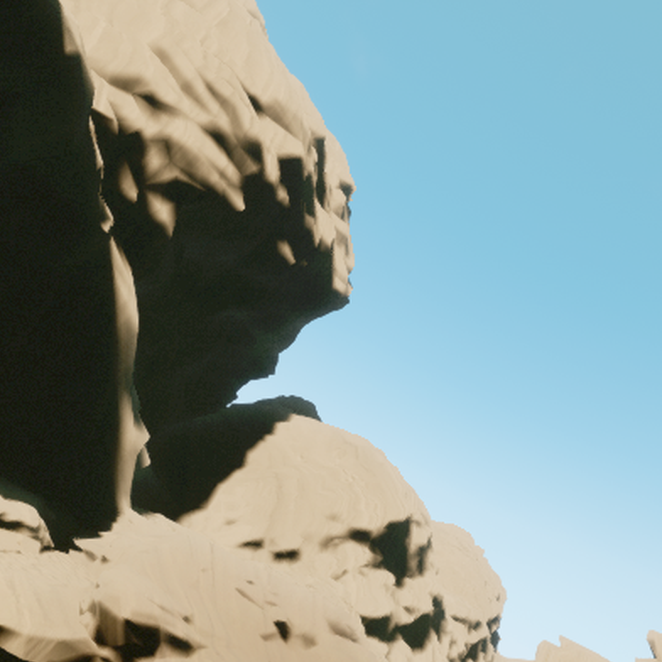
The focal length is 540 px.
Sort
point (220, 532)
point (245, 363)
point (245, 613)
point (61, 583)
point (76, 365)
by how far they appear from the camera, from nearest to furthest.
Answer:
point (61, 583), point (245, 613), point (76, 365), point (220, 532), point (245, 363)

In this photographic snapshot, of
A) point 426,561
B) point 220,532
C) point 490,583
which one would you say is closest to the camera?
point 220,532

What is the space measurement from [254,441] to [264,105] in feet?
66.2

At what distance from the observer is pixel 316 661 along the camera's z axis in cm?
2001

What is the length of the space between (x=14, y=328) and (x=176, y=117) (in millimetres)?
12418

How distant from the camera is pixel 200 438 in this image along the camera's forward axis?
32.2 meters

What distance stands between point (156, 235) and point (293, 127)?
49.0 ft

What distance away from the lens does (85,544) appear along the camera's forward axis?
59.6ft

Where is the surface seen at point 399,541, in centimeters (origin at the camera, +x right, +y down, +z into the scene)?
(460, 1403, 3405)

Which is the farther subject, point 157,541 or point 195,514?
point 195,514

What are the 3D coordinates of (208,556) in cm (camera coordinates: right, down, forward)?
(-411, 788, 1868)

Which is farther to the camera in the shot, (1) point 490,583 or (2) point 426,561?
(1) point 490,583

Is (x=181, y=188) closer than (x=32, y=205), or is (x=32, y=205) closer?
(x=32, y=205)

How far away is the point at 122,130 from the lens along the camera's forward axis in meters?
24.4

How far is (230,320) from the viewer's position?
124 ft

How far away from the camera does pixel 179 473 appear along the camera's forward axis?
30062 millimetres

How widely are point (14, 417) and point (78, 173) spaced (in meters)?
8.50

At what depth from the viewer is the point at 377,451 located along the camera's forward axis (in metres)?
39.1

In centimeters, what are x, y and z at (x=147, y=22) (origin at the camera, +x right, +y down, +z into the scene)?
(-803, -1385, 2846)

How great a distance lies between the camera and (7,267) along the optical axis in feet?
66.0

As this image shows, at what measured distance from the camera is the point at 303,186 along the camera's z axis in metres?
38.8

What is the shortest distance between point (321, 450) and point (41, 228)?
20.8 metres

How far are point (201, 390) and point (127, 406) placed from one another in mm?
14858
